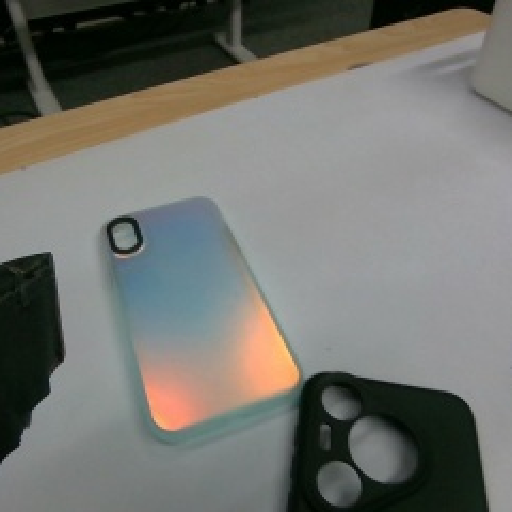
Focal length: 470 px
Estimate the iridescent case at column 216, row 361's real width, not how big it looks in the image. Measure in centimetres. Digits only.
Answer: 7.4
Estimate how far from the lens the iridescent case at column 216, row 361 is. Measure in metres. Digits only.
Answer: 0.230
